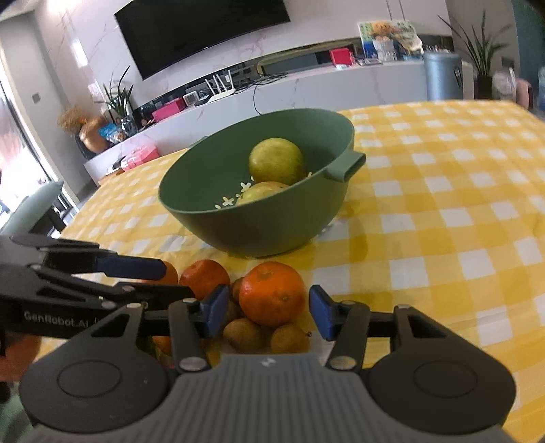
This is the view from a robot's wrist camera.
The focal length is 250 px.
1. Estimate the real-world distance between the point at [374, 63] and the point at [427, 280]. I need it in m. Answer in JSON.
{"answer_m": 1.671}
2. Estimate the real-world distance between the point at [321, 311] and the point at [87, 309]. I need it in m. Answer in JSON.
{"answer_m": 0.106}
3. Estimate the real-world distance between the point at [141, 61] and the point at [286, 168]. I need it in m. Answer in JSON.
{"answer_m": 2.023}
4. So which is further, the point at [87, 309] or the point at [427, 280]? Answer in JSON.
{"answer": "point at [427, 280]"}
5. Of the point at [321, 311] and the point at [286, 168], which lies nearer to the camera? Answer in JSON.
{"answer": "point at [321, 311]"}
